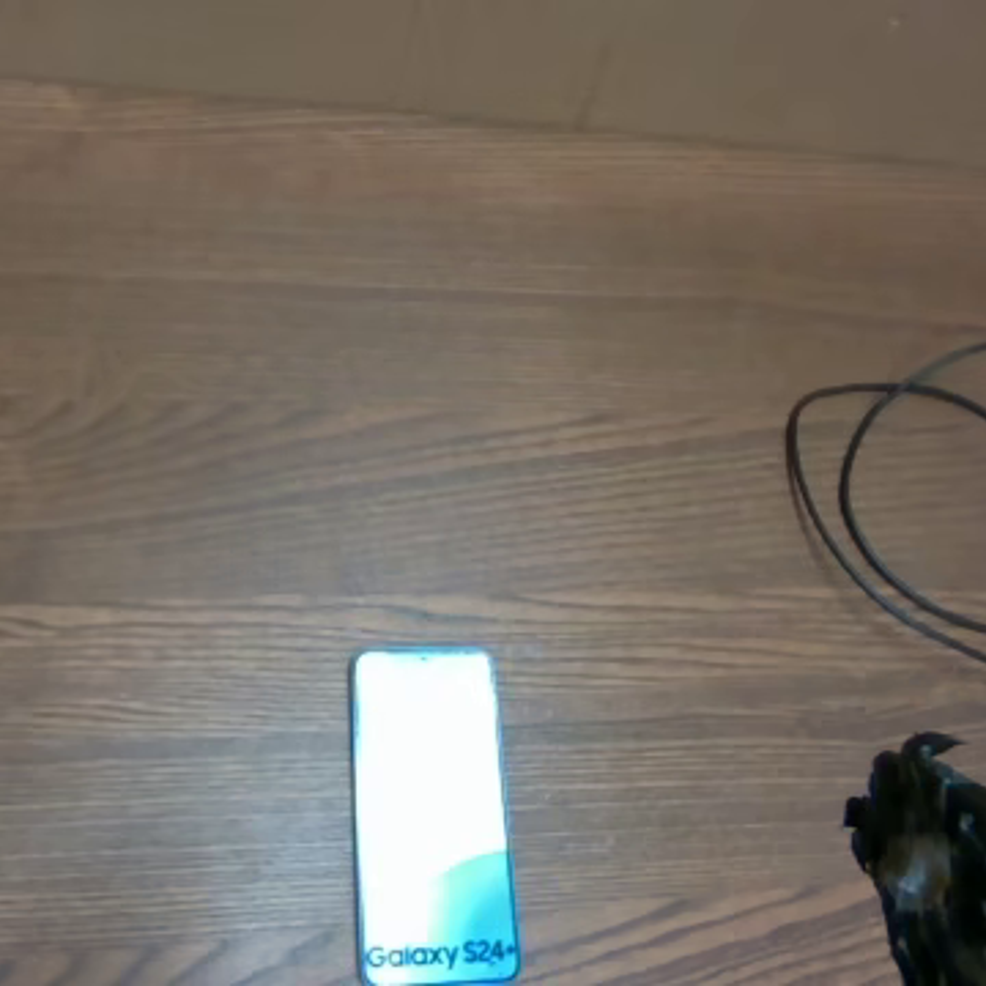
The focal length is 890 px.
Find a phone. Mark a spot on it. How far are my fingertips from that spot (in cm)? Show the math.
Where the fingertips would meet: pixel (377, 809), depth ~ 9.5 cm
Phone: pixel (428, 762), depth ~ 44.7 cm
Ahead = object depth - fingertip depth = 44.7 - 9.5 = 35.2 cm
Right of the fingertips ~ 2.2 cm
Down from the fingertips ~ 10.1 cm
Total distance = sqrt(ahead**2 + right**2 + down**2) = sqrt(35.2**2 + 2.2**2 + 10.1**2) = 36.7 cm
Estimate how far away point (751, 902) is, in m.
0.45
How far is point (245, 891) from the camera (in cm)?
41.3
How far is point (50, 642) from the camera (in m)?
0.45
